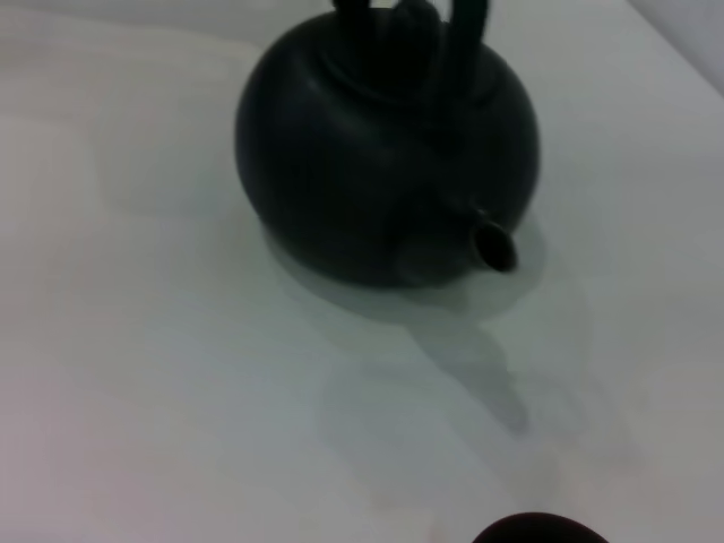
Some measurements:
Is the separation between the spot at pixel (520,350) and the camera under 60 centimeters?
yes

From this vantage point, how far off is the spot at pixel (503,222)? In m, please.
About 0.268 meters.

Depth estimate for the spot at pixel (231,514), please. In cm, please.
Estimated at 22.6 centimeters.

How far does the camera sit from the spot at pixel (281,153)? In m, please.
0.261 meters.

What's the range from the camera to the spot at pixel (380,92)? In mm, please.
Somewhere near 248 millimeters.

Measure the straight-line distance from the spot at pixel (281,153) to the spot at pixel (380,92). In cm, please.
approx 4.4 centimeters

